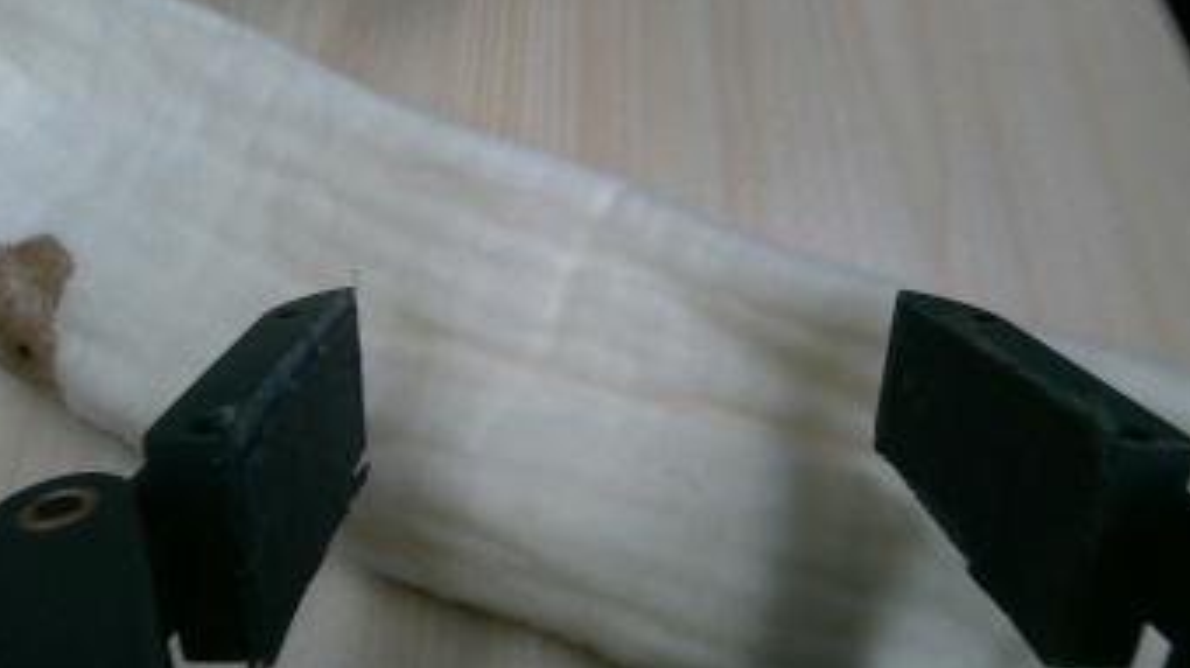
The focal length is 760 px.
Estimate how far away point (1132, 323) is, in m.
0.14
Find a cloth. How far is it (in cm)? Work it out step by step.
Pixel: (110, 176)
Endpoints: (366, 560), (535, 154)
Apparent size = √((535 - 366)² + (560 - 154)²) = 440 px
Actual size ≈ 7.8 cm
Distance = focal length · actual size / apparent size = 760 · 7.8 / 440 = 13.5 cm
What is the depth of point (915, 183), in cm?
14.7
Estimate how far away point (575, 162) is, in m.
0.15
